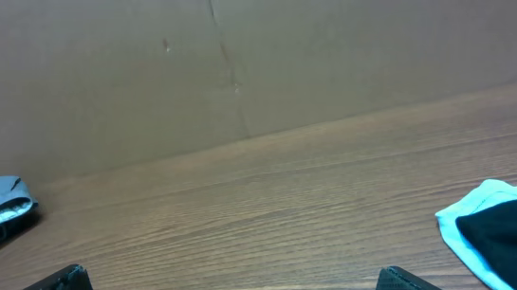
The lateral shift required before the jaws line up with the black fabric at column 499, row 228 is 0.24 m right.
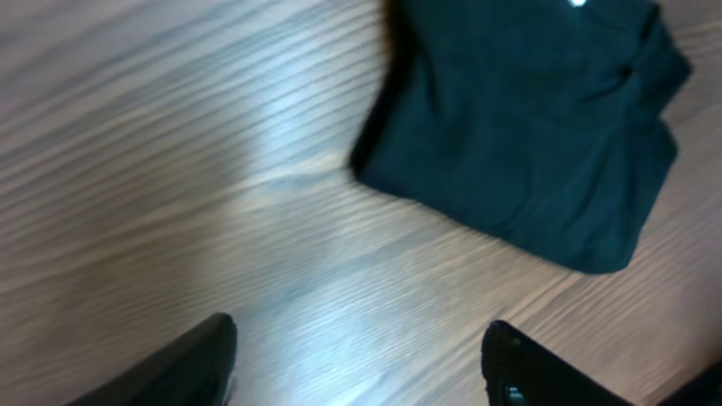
The lateral shift required before the jaws line up with the dark fabric at column 514, row 135 is 0.11 m right.
